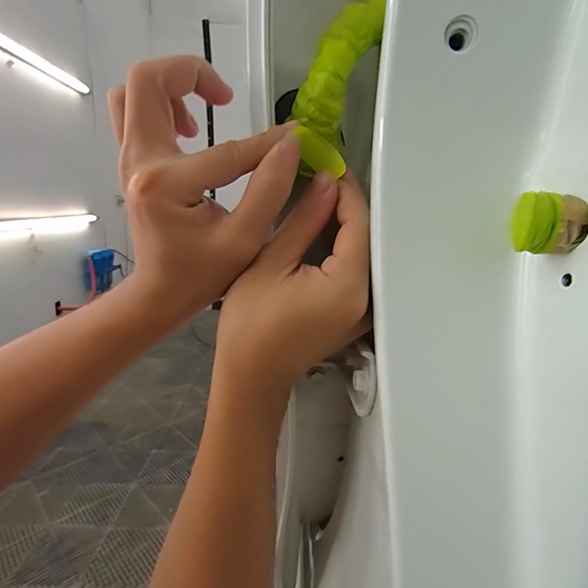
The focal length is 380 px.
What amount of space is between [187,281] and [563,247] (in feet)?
0.575

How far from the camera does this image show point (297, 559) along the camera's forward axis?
35.7 cm

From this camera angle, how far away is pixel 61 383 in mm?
220

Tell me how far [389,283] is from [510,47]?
0.383 ft

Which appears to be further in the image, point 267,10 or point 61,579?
point 61,579

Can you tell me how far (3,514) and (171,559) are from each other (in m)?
1.547

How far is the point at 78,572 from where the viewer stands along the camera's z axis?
1.106m

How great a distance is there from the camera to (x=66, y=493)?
56.03 inches

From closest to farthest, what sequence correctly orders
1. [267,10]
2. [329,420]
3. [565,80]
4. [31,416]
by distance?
[565,80] < [267,10] < [31,416] < [329,420]

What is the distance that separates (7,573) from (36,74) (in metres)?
2.015

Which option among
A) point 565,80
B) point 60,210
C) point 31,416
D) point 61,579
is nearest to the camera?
point 565,80

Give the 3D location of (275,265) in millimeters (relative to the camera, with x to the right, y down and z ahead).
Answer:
(-10, -16, 205)

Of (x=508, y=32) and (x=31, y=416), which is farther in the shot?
(x=31, y=416)

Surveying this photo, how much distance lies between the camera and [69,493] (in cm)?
142.4

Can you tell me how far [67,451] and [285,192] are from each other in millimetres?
1941

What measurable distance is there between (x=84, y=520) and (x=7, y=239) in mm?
1148

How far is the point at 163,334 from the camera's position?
0.765 feet

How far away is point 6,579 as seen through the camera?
3.522 feet

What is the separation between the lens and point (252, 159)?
19.6cm

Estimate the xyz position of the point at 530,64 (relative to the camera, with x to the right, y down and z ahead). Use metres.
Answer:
(0.105, -0.102, 0.167)

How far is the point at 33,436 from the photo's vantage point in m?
0.225

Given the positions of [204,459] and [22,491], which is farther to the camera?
[22,491]

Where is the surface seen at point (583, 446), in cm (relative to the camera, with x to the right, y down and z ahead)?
(10.8, 5.7, 14.2)
